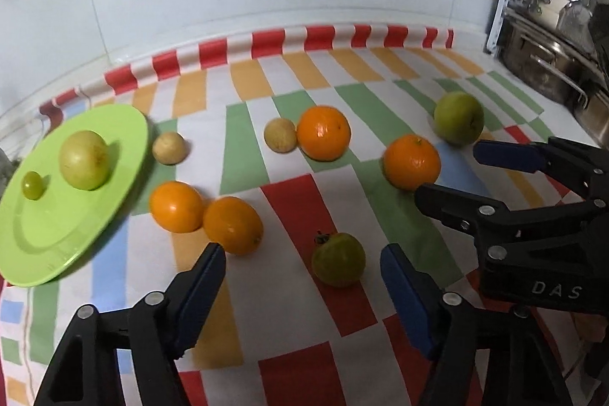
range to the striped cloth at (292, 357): 10.9 cm
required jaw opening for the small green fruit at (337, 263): 2.8 cm
